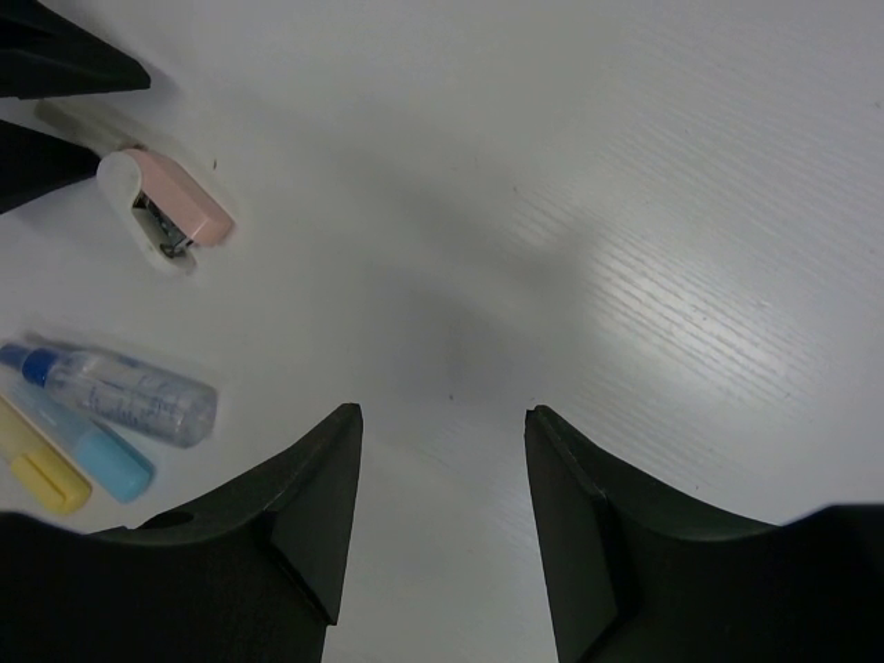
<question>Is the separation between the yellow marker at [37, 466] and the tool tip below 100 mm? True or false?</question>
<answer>False</answer>
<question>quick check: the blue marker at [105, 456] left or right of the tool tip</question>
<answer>Left</answer>
